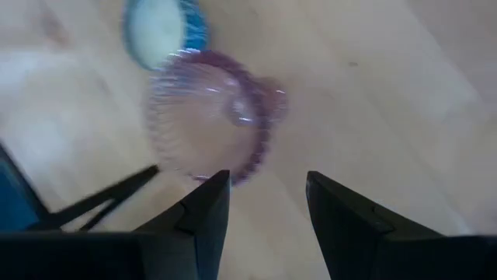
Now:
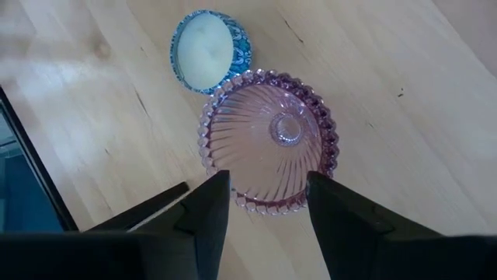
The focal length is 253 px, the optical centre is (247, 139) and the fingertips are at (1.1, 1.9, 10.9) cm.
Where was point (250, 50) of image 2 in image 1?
[205, 26]
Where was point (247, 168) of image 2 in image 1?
[204, 149]
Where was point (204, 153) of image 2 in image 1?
[154, 136]
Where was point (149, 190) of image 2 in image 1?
[123, 175]
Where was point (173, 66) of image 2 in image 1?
[127, 46]
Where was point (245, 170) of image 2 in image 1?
[201, 151]
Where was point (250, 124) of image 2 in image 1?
[198, 106]
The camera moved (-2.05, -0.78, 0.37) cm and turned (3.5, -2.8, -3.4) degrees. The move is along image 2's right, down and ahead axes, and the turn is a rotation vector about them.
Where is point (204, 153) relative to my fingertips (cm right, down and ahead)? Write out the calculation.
Match in image 1: (154, 136)
Lens distortion: small
Corrected for the turn = (154, 136) rotated by (-3.5, 2.8, 3.4) degrees = (168, 146)
Shift in x = 168 - 204 = -36 px
Pixels from centre = 168 - 247 = -79 px
Depth = (focal length * move right - pixels from centre * move ahead) / shift = (253 * (-2.05) - (-79) * 0.37) / (-36) = (-518.65 - (-29.23)) / (-36) = -489.42 / (-36) = 13.6 cm
Right of the camera = (x - centre x) * depth / focal length = (204 - 247) * 13.6 / 253 = -2.3 cm
Down from the camera = (y - centre y) * depth / focal length = (153 - 139) * 13.6 / 253 = 0.8 cm
From the fingertips = (right, down, depth) - fingertips = (-2.3, 0.8, 13.6) - (1.1, 1.9, 10.9) = (-3.4, -1.1, 2.7) cm
Between the fingers? no
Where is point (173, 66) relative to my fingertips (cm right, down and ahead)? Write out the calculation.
Match in image 1: (127, 46)
Lens distortion: small
Corrected for the turn = (127, 46) rotated by (-3.5, 2.8, 3.4) degrees = (149, 59)
Shift in x = 149 - 173 = -24 px
Pixels from centre = 149 - 247 = -98 px
Depth = (focal length * move right - pixels from centre * move ahead) / shift = (253 * (-2.05) - (-98) * 0.37) / (-24) = (-518.65 - (-36.26)) / (-24) = -482.39 / (-24) = 20.1 cm
Right of the camera = (x - centre x) * depth / focal length = (173 - 247) * 20.1 / 253 = -5.9 cm
Down from the camera = (y - centre y) * depth / focal length = (66 - 139) * 20.1 / 253 = -5.8 cm
From the fingertips = (right, down, depth) - fingertips = (-5.9, -5.8, 20.1) - (1.1, 1.9, 10.9) = (-7.0, -7.7, 9.2) cm
Between the fingers? no
